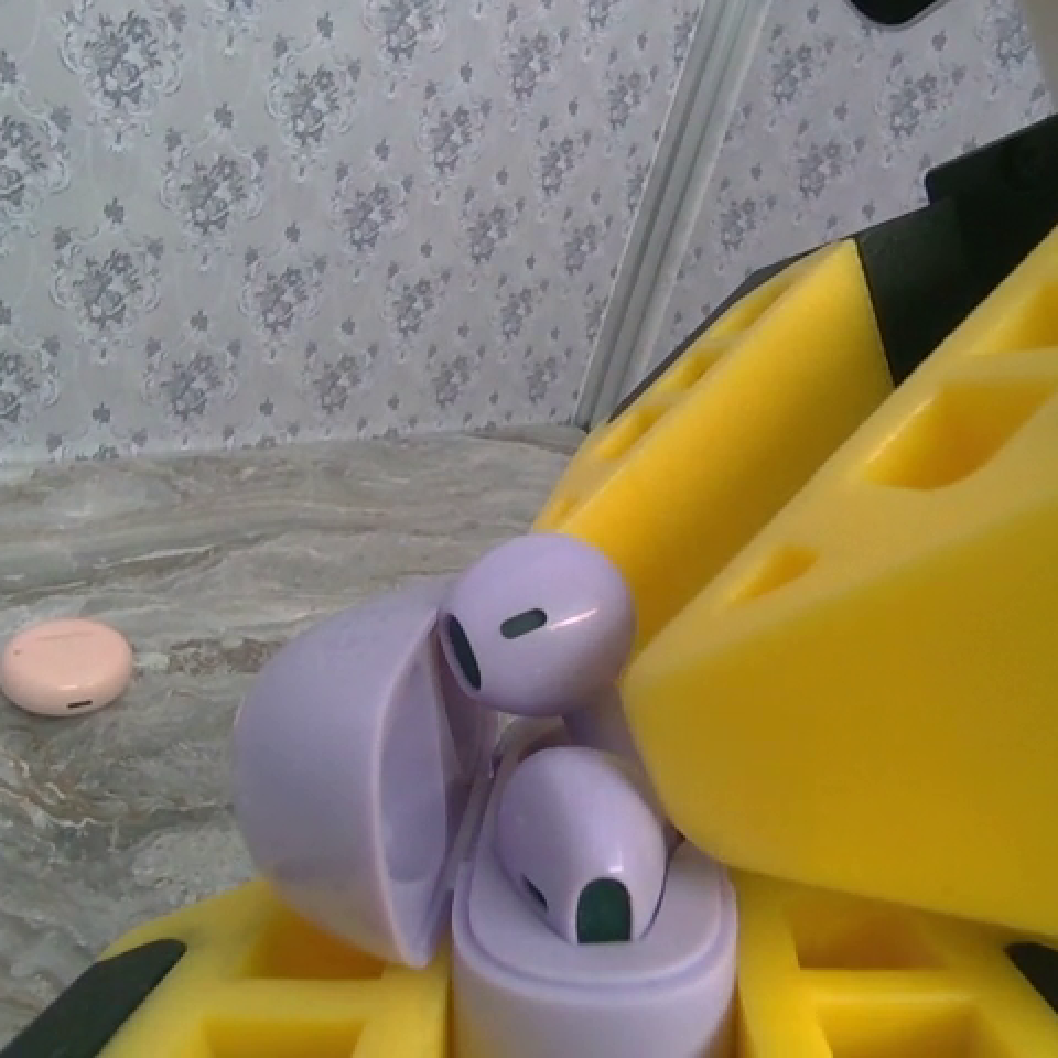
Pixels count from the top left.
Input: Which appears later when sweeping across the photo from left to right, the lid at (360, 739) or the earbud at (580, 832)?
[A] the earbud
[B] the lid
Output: [A] the earbud
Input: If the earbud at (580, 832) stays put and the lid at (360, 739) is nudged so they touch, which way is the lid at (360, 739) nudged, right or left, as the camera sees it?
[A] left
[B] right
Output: [B] right
